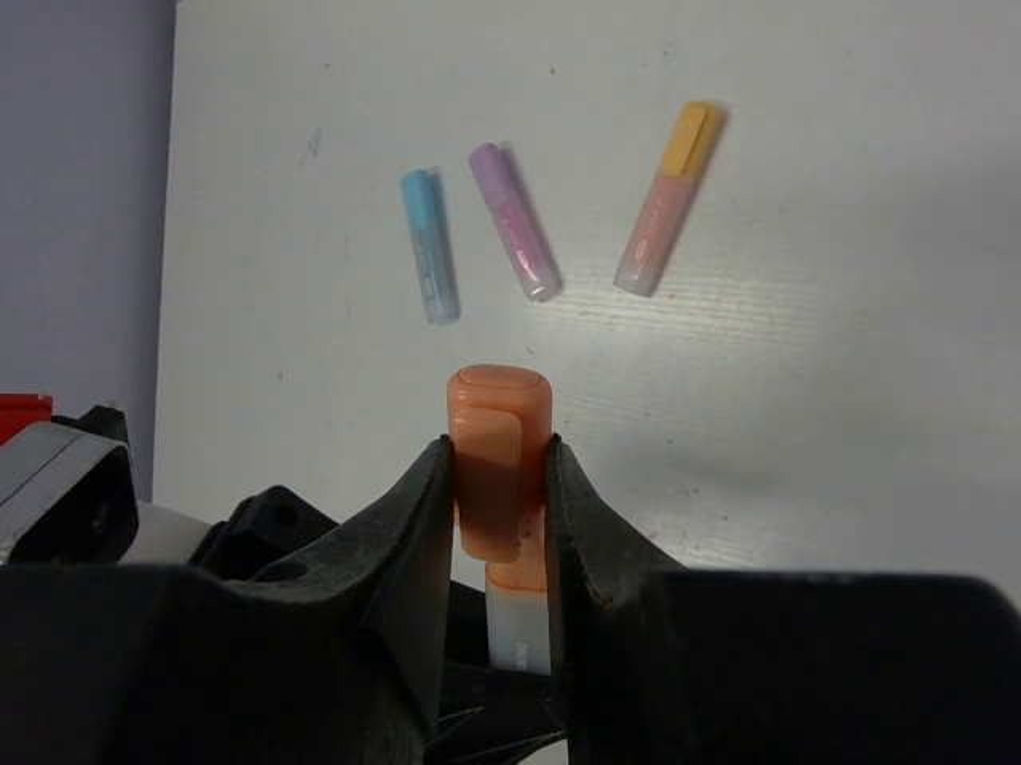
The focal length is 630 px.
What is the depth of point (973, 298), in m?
0.31
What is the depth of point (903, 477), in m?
0.32
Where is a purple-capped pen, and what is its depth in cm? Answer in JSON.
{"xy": [530, 258], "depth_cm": 42.8}
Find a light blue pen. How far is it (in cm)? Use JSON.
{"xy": [420, 192], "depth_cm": 47.5}
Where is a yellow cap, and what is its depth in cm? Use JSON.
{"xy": [699, 120], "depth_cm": 36.2}
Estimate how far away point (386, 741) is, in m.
0.08
